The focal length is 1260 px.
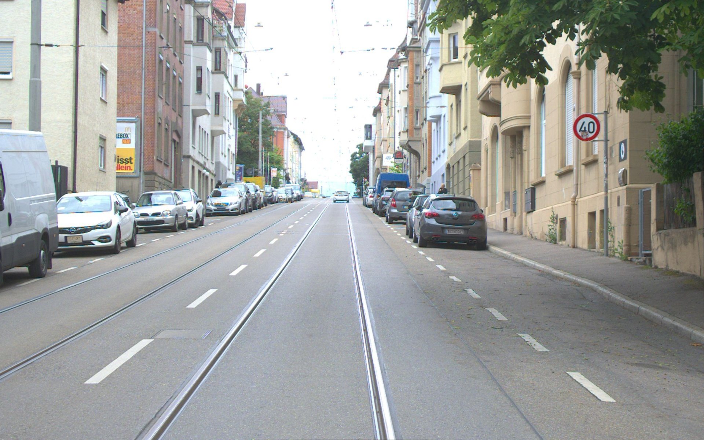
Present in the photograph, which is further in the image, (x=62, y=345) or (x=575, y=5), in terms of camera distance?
(x=575, y=5)

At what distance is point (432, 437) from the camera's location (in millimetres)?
7920

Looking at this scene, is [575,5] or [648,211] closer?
[575,5]

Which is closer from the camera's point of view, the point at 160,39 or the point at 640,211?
the point at 640,211

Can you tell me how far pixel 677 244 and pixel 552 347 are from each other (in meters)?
9.17

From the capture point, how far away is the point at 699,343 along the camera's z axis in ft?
45.7

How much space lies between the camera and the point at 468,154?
58.8 meters

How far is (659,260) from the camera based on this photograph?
22.7 m

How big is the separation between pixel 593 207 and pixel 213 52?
176ft

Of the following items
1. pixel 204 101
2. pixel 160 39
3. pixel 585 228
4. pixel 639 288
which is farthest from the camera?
pixel 204 101

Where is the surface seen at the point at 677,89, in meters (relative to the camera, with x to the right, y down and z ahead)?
(5.11, -1.95, 19.59)

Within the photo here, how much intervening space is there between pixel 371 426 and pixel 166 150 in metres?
56.4

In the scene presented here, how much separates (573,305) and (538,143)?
2015cm

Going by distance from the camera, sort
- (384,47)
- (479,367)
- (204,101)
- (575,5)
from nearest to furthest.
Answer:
(479,367) < (575,5) < (384,47) < (204,101)

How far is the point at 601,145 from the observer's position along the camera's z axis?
28841 mm

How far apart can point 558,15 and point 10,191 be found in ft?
29.2

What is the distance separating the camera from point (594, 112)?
2906cm

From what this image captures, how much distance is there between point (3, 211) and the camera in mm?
18869

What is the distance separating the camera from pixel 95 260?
26501mm

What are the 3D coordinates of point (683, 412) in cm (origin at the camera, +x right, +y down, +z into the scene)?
(244, 143, 918)

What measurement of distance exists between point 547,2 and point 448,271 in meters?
9.75

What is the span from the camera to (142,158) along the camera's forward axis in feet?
208

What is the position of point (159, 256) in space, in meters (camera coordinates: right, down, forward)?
(-4.08, 0.86, 26.87)
